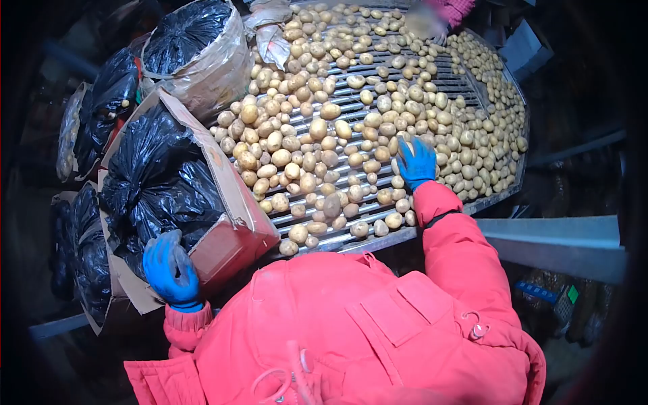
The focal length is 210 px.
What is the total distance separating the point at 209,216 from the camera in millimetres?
302

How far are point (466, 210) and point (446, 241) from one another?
28.2 centimetres

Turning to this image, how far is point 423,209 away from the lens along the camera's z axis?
16.33 inches

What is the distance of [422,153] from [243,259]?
480mm

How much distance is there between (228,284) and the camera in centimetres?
38.3

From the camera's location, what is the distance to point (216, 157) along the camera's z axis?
0.32 m

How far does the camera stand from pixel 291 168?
53.4 centimetres

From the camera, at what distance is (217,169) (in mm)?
296

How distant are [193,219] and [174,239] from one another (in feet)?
0.18

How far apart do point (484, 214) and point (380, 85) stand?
1.724 ft

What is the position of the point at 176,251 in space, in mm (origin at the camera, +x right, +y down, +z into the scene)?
(-203, 76, 242)

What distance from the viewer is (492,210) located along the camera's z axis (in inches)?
19.56

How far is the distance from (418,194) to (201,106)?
0.63 meters

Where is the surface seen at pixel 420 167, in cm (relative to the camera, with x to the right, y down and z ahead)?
(26.0, -8.0, 47.7)

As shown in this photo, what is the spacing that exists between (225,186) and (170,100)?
295 millimetres

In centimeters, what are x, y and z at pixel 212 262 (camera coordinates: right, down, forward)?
(-17.3, 10.4, 30.0)

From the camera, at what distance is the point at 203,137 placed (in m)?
0.33

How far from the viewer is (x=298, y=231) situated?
52.7 cm
